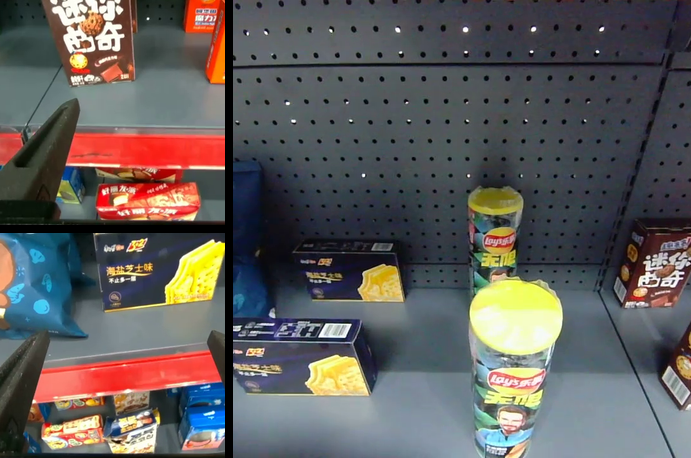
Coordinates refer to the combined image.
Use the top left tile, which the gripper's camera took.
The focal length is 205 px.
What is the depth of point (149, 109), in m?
0.253
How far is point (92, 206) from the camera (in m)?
0.588
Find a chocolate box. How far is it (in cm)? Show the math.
Location: (96, 40)
Opposite edges: (55, 43), (132, 40)
Size in pixels = √((132 - 55)² + (43 - 40)²) = 77 px
Physical size ≈ 8.9 cm
Distance = focal length × physical size / size in pixels = 205 × 8.9 / 77 = 23.7 cm
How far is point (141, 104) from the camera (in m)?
0.260
